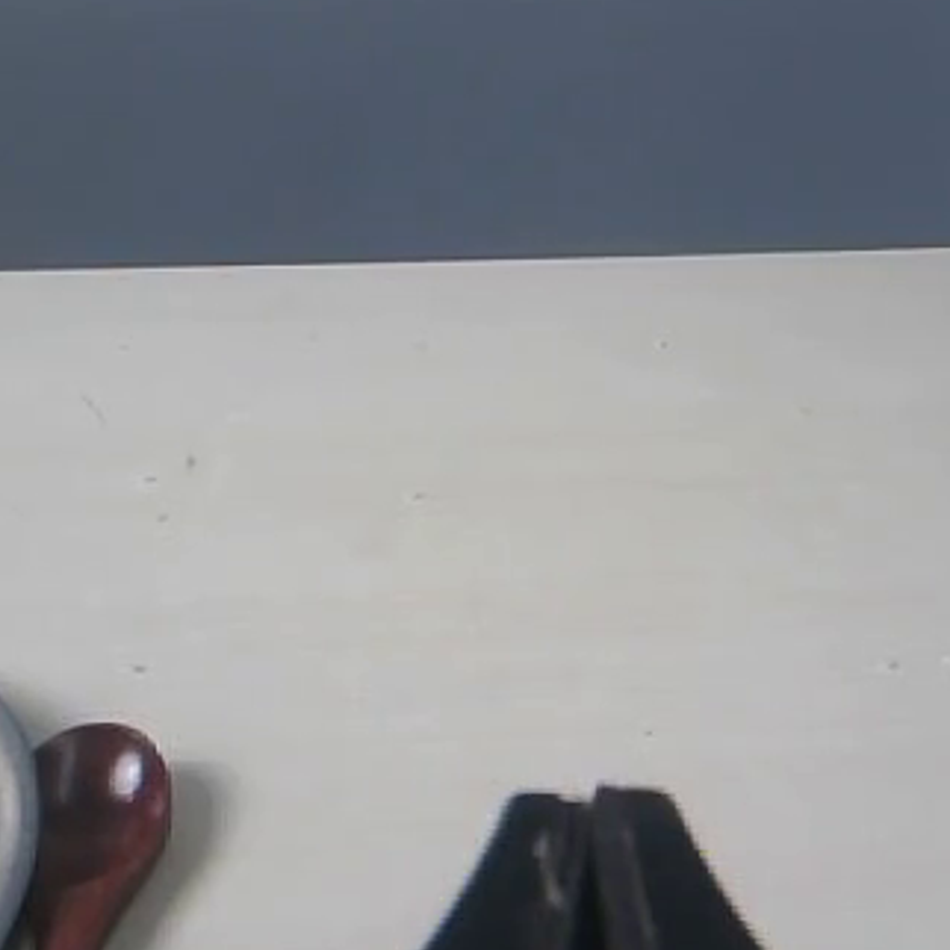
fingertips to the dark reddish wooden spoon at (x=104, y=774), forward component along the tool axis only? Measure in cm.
21.5

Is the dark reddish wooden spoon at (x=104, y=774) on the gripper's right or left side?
left

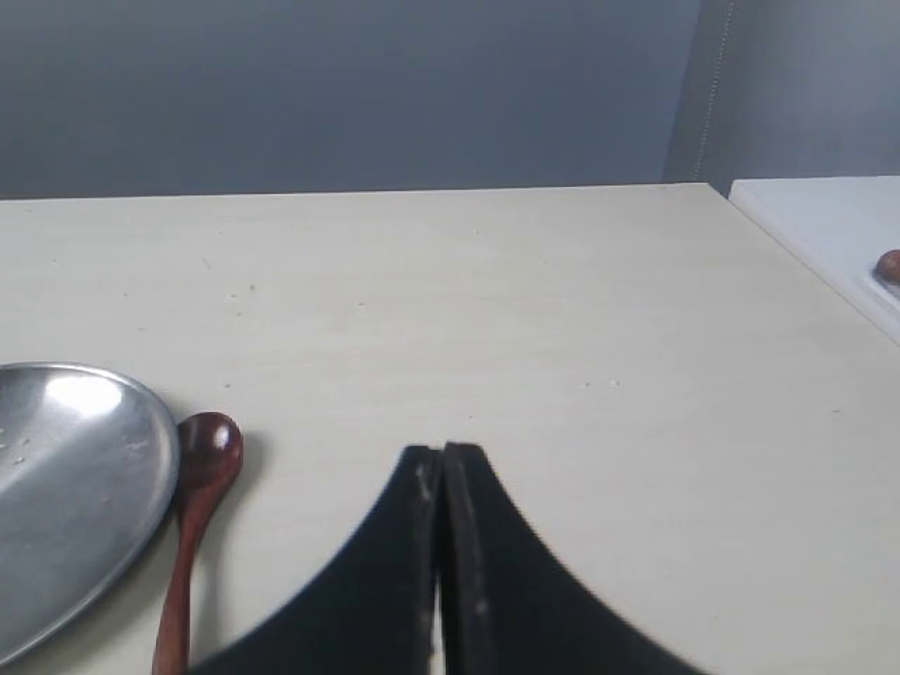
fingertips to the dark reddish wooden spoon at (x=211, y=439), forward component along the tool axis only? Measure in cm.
21.4

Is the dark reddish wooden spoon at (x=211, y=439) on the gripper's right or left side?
left

